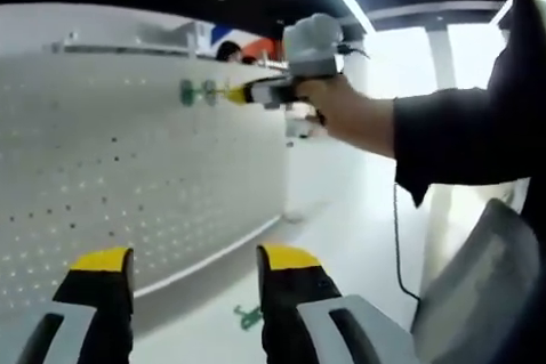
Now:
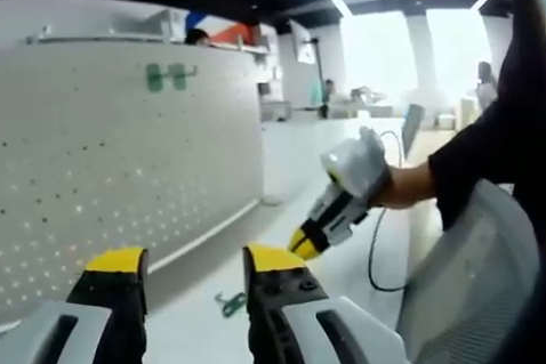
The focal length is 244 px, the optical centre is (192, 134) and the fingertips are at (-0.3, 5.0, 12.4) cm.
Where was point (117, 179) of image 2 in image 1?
[145, 190]
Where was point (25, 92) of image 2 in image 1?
[57, 101]
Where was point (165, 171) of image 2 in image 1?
[191, 184]
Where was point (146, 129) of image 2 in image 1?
[172, 141]
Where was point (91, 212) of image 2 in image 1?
[119, 221]
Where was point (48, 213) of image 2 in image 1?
[76, 220]
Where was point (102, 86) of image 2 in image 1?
[132, 98]
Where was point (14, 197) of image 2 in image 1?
[42, 203]
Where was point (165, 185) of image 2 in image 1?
[190, 197]
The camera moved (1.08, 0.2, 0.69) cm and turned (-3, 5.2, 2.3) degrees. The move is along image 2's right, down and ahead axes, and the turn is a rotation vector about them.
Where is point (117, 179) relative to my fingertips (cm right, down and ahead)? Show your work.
Same point in image 1: (145, 190)
Lens distortion: small
Without the rotation = (145, 190) rotated by (3, -5.2, -2.3) degrees = (124, 180)
Parallax in x = 124 - 117 = 7 px, too small to triangulate
Estimated depth ≈ 32.6 cm
Right of the camera ≈ -10.5 cm
Down from the camera ≈ 6.4 cm
Offset = (right, down, depth) - fingertips = (-10.5, 6.4, 32.6) - (-0.3, 5.0, 12.4) = (-10.2, 1.4, 20.2) cm
Is that point where the fingertips would close? no
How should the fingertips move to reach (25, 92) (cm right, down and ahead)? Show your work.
Same point in image 1: (57, 101)
Lens distortion: too large to triangulate
Estimated depth ≈ 23.6 cm
Right of the camera ≈ -19.7 cm
Down from the camera ≈ -4.9 cm
Offset = (right, down, depth) - fingertips = (-19.7, -4.9, 23.6) - (-0.3, 5.0, 12.4) = (-19.4, -9.9, 11.2) cm
Is that point where the fingertips would close? no
